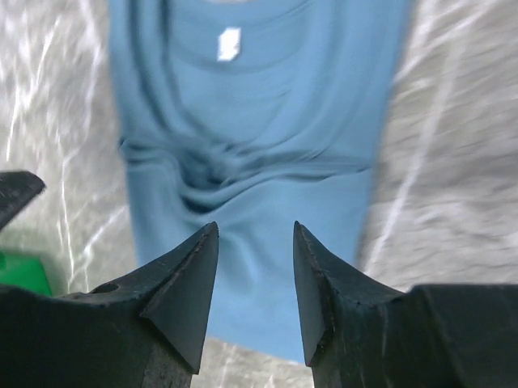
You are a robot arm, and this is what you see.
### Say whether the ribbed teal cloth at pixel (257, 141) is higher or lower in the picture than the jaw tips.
higher

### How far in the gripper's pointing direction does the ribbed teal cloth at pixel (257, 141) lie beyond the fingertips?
9.0 centimetres

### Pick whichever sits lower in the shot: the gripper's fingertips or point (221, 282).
point (221, 282)

